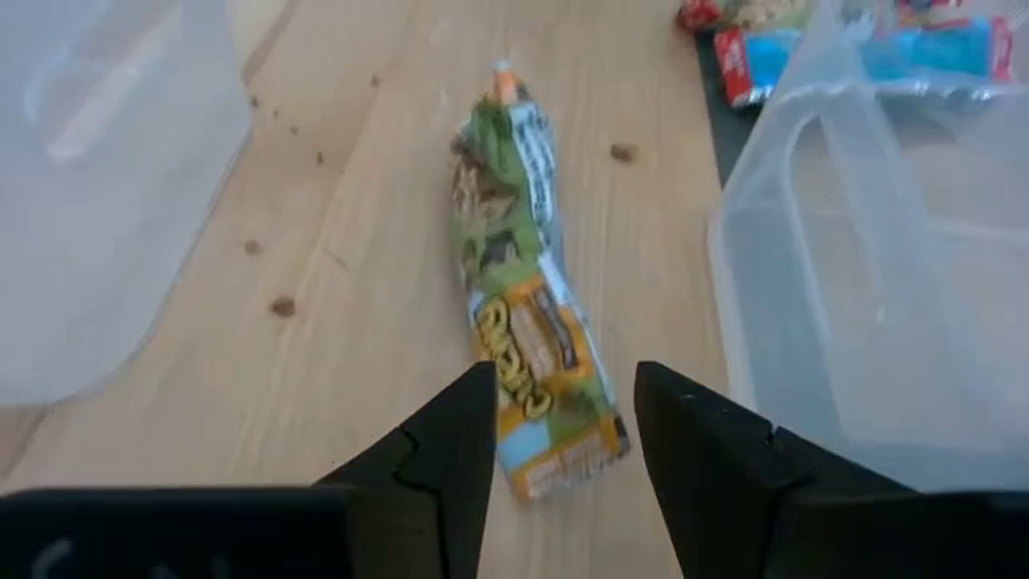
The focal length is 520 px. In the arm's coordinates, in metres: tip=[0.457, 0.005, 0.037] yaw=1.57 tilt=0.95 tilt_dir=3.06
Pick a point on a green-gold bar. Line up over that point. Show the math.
Green-gold bar: pixel (528, 357)
Spot straight below the gripper: (557, 403)
Error right in the picture ≈ -0.006 m
Error up in the picture ≈ 0.013 m
Picture right, in the arm's axes = (cos(yaw), sin(yaw)) = (cos(1.57), sin(1.57)) = (0.001, 1.000)
Picture up, in the arm's axes = (-sin(yaw), cos(yaw)) = (-1.000, 0.001)
Move = error right × picture right + error up × picture up = -0.006 × (0.001, 1.000) + 0.013 × (-1.000, 0.001) = (-0.013, -0.006) m
New position = tip + move = (0.457, 0.005) + (-0.013, -0.006) = (0.444, -0.001) m
Length of the move = √((-0.013)² + (-0.006)²) = 0.014 m
Lined up before moving (within 0.02 m)? 0.014 < 0.02, so yes
